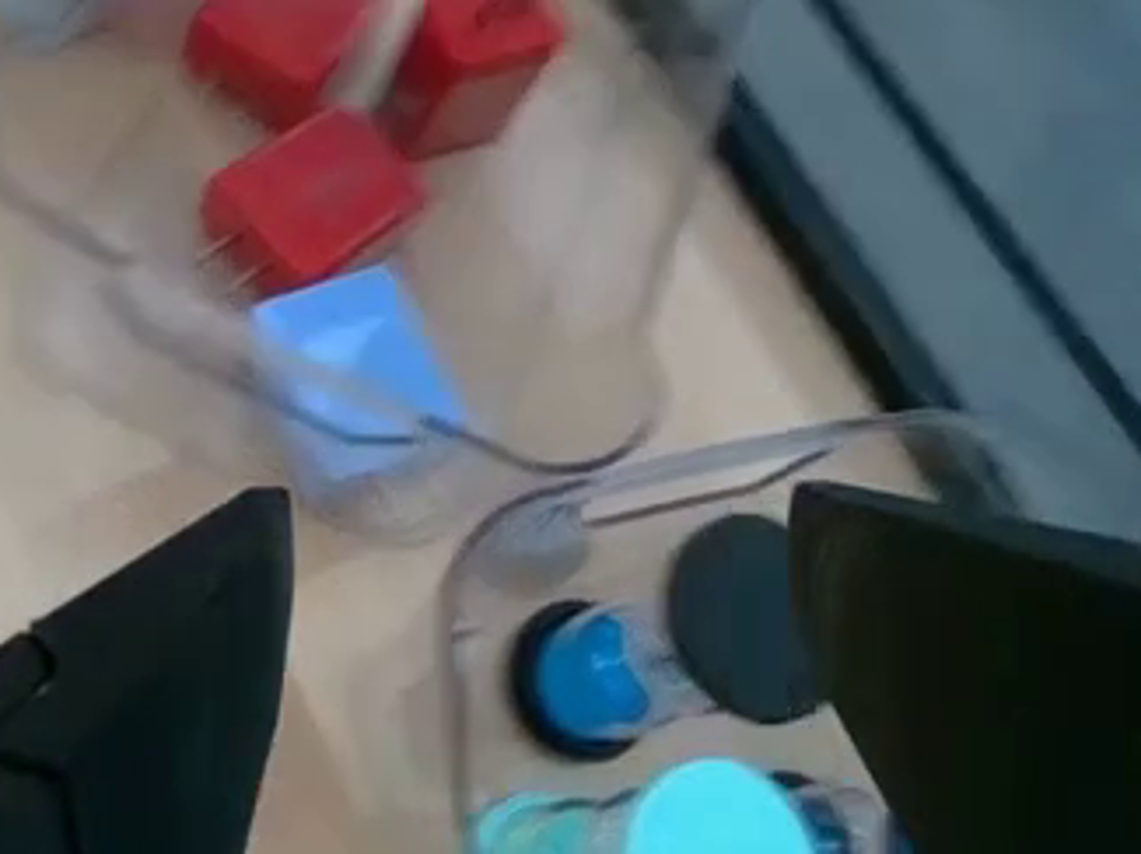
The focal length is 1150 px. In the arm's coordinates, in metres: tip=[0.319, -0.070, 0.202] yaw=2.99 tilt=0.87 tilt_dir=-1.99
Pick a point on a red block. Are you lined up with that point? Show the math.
Red block: pixel (316, 197)
Where the gripper would land if it went straight down: (235, 779)
Error right in the image: about 0.006 m
Error up in the image: about 0.163 m
Image right, in the arm's axes = (cos(yaw), sin(yaw)) = (cos(2.99), sin(2.99)) = (-0.989, 0.151)
Image up, in the arm's axes = (-sin(yaw), cos(yaw)) = (-0.151, -0.989)
Move = error right * image right + error up * image up = 0.006 * (-0.989, 0.151) + 0.163 * (-0.151, -0.989) = (-0.031, -0.160) m
Goal = tip + move = (0.319, -0.070) + (-0.031, -0.160) = (0.288, -0.230) m
Distance to move = sqrt((-0.031)^2 + (-0.160)^2) = 0.163 m
Lined up (within 0.02 m)? 0.163 >= 0.02, so no
